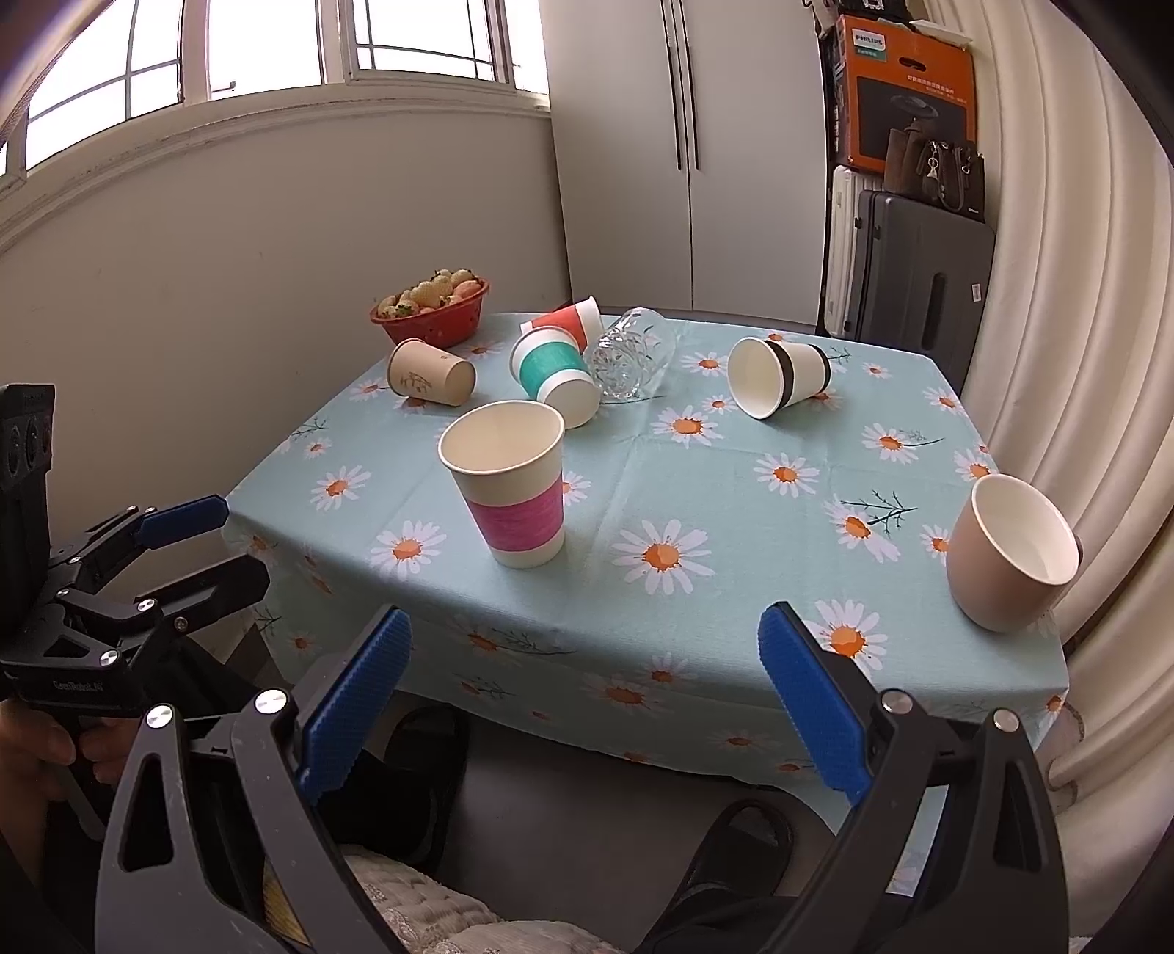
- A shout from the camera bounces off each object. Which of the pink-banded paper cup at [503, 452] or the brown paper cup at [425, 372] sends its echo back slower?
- the brown paper cup
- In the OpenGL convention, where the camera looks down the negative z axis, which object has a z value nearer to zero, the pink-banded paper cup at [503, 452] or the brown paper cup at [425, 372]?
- the pink-banded paper cup
